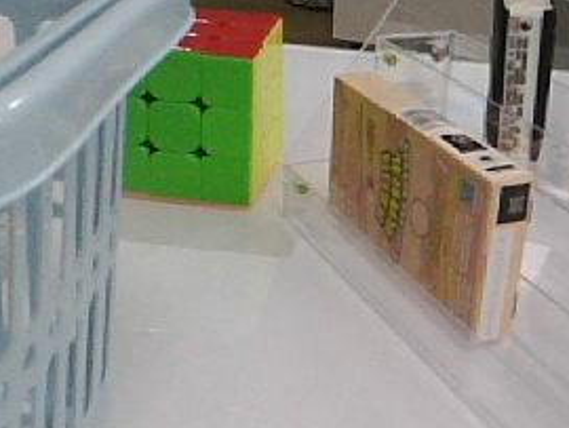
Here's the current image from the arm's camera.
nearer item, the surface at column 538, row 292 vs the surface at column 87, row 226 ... the surface at column 87, row 226
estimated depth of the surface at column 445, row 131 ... 48.7 cm
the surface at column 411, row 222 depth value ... 50.6 cm
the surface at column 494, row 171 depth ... 44.6 cm
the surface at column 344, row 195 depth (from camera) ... 57.1 cm
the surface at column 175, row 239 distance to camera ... 57.1 cm
